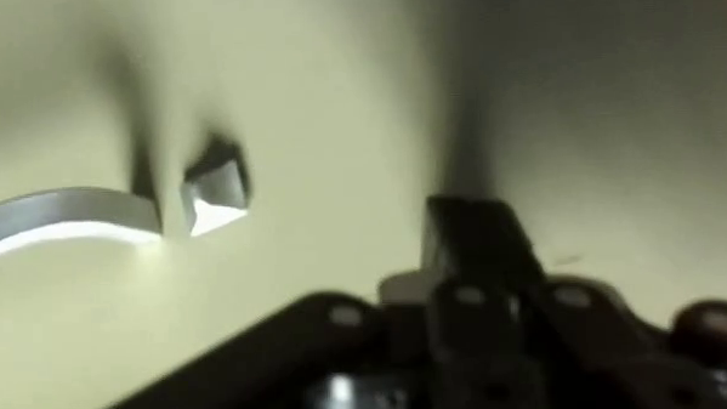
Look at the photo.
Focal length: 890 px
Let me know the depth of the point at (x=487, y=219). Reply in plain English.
The range from the camera to the point at (x=487, y=219) is 15.8 cm.
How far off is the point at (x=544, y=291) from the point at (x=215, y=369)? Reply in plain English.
The distance separating the point at (x=215, y=369) and the point at (x=544, y=291) is roughly 5.1 cm.
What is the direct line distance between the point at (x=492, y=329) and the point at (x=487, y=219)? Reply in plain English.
Taking depth into account, the point at (x=492, y=329) and the point at (x=487, y=219) are 4.1 cm apart.
